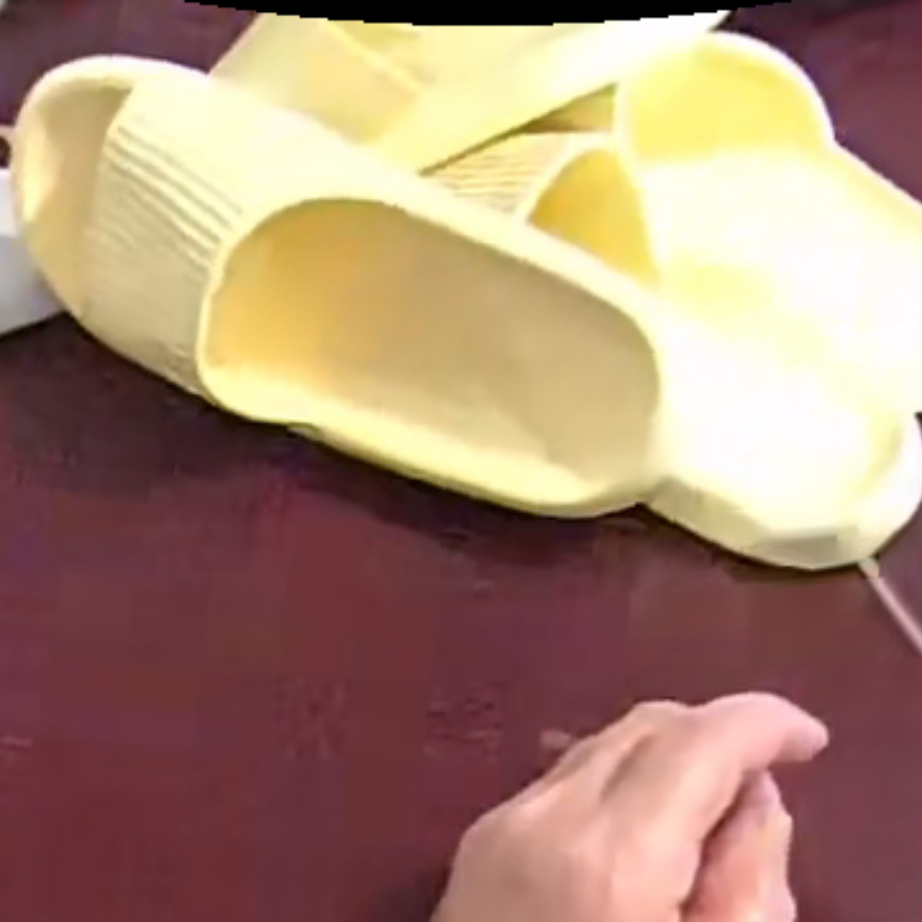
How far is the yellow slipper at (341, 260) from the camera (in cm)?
53.3
